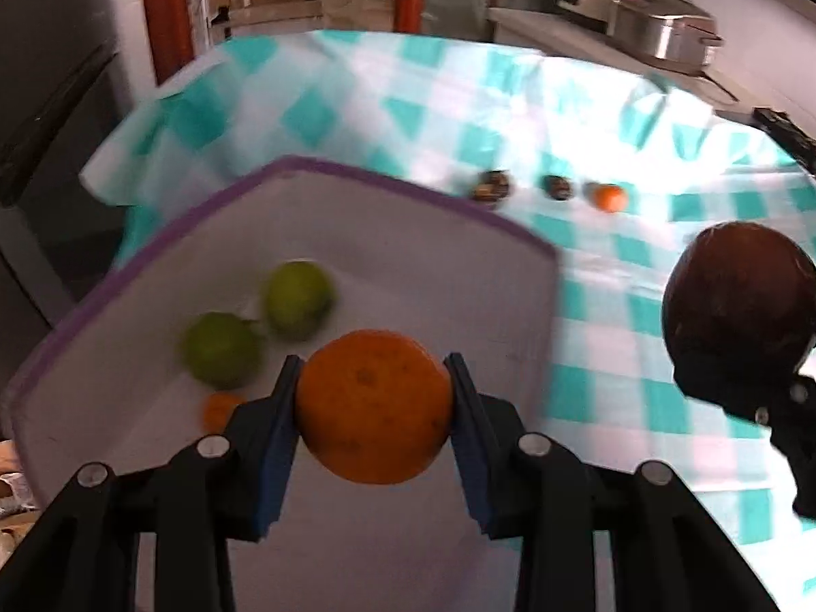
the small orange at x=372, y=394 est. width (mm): 38
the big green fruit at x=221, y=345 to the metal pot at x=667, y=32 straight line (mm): 1162
